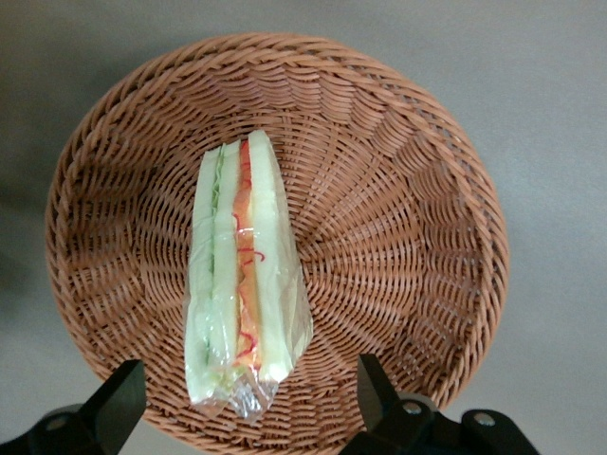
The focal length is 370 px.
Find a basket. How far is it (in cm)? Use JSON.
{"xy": [398, 209], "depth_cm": 25.1}
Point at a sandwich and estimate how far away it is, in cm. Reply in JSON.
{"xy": [243, 283], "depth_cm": 18.1}
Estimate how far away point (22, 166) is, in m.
0.279
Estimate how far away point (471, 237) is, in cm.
21.7
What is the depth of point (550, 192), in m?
0.256
